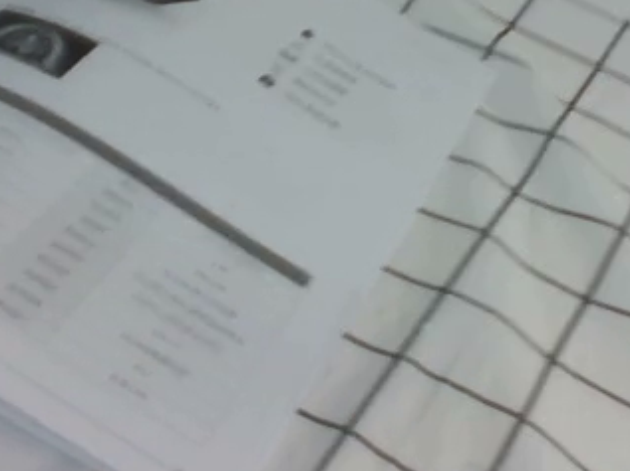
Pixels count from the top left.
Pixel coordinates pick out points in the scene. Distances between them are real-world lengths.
the point at column 402, row 346 / the point at column 328, row 265 distance: 4.1 cm
camera-nearest of the point at column 120, row 462 and the point at column 328, row 265: the point at column 120, row 462
est. distance the point at column 114, row 301 to the point at column 60, row 173: 5.5 cm
range to the point at column 201, row 404: 37.7 cm
